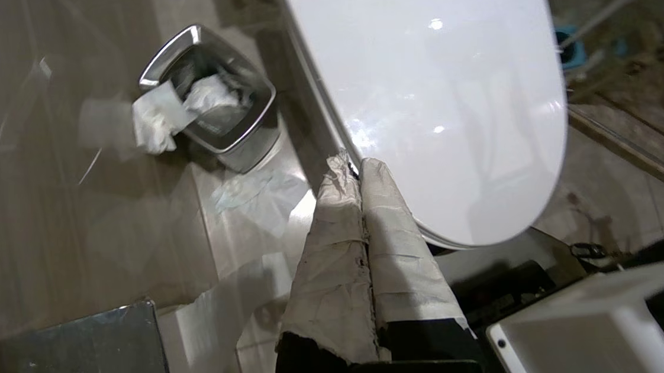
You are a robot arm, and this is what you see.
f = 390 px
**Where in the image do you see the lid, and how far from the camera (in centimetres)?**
(444,83), 57.8 centimetres

